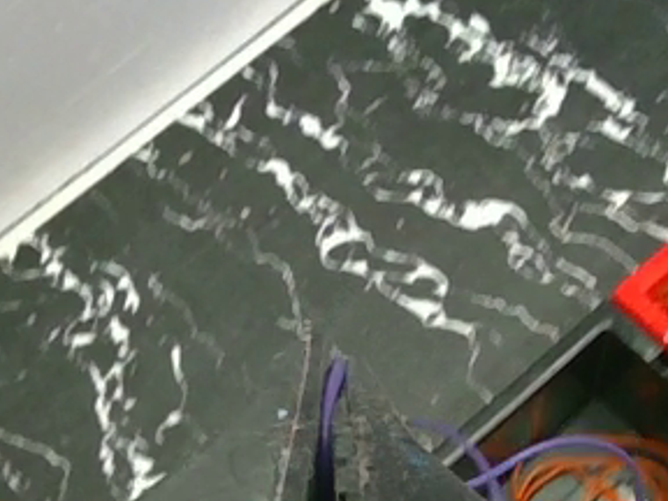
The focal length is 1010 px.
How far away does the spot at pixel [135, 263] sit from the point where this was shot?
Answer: 550 mm
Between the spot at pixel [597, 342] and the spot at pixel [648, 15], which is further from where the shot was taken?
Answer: the spot at pixel [648, 15]
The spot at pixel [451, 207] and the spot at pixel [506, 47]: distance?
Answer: 110 mm
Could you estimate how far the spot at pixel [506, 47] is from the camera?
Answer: 578 mm
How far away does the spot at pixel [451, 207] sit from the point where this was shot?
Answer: 535 mm
